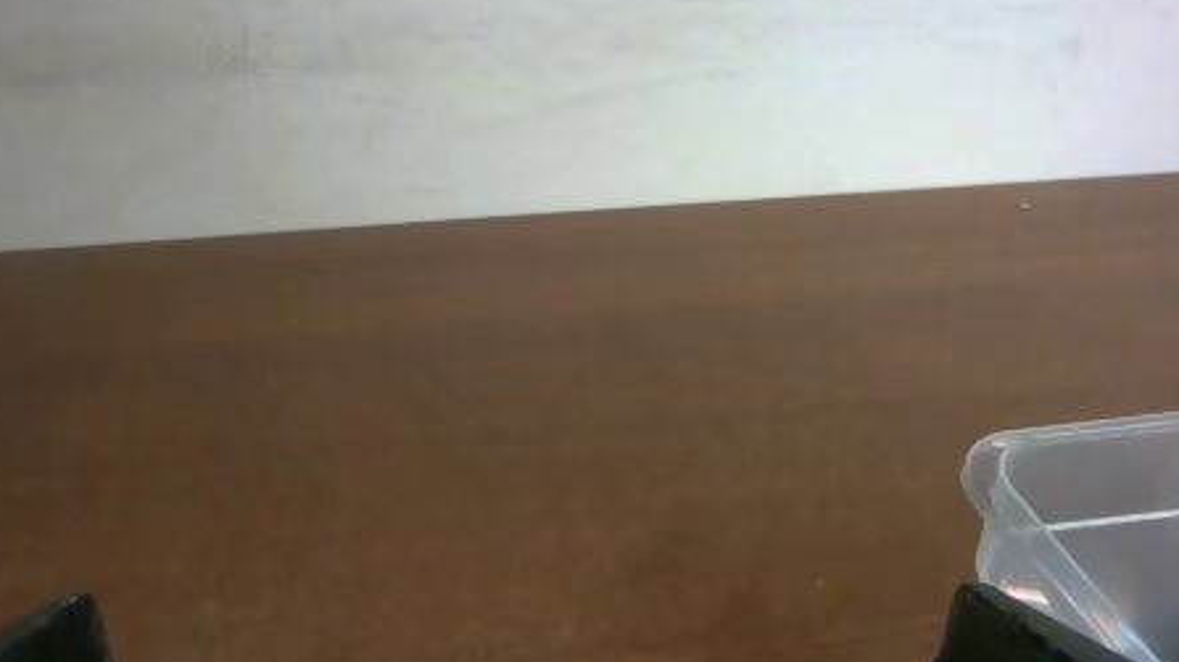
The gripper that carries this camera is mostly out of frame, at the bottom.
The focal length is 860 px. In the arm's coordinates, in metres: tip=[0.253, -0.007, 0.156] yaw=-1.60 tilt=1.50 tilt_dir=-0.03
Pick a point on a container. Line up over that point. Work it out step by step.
Container: pixel (1177, 531)
Where the gripper would land: below the image
Error right in the image ≈ 0.192 m
Error up in the image ≈ 0.129 m
Image right, in the arm's axes = (cos(yaw), sin(yaw)) = (cos(-1.60), sin(-1.60)) = (-0.029, -1.000)
Image up, in the arm's axes = (-sin(yaw), cos(yaw)) = (1.000, -0.029)
Move = error right × image right + error up × image up = 0.192 × (-0.029, -1.000) + 0.129 × (1.000, -0.029) = (0.123, -0.196) m
New position = tip + move = (0.253, -0.007) + (0.123, -0.196) = (0.376, -0.203) m
Length of the move = √(0.123² + (-0.196)²) = 0.231 m
Lined up already (within 0.02 m)? 0.231 ≥ 0.02, so no
